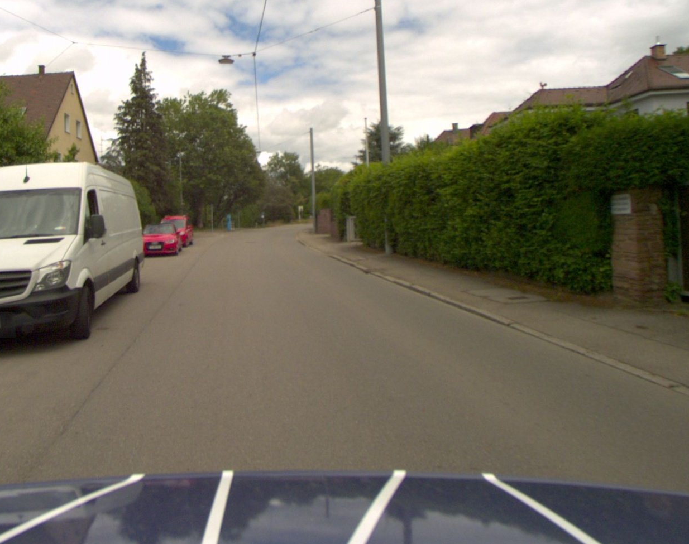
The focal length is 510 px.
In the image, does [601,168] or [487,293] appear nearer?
[601,168]

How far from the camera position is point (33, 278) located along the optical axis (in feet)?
17.4

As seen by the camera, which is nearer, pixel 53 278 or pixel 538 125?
pixel 53 278

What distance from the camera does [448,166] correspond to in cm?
1322

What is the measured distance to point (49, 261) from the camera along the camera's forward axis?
5660 millimetres

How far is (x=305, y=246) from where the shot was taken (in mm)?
28257

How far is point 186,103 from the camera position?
180 feet

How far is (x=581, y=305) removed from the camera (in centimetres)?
964

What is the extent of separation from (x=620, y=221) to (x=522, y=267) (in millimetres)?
2413

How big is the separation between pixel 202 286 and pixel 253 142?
155 feet

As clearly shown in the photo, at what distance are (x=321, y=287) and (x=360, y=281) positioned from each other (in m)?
1.76

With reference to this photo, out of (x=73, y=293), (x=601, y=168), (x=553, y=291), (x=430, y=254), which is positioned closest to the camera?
(x=73, y=293)

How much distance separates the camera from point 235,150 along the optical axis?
51.8 meters

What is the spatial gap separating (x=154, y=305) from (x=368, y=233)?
1306cm

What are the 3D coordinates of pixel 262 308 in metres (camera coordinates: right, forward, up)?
(-1.61, 9.38, -0.67)

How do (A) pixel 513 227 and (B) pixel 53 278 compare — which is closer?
(B) pixel 53 278

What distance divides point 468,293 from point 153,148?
30173 mm

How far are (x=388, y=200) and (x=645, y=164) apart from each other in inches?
402

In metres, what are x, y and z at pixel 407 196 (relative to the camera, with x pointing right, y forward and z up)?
(1.64, 15.66, 2.26)

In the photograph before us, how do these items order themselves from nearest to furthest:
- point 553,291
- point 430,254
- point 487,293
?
1. point 553,291
2. point 487,293
3. point 430,254

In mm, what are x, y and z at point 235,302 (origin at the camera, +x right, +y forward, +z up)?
(-2241, 9982, -617)

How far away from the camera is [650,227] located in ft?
27.0

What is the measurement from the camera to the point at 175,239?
819 inches
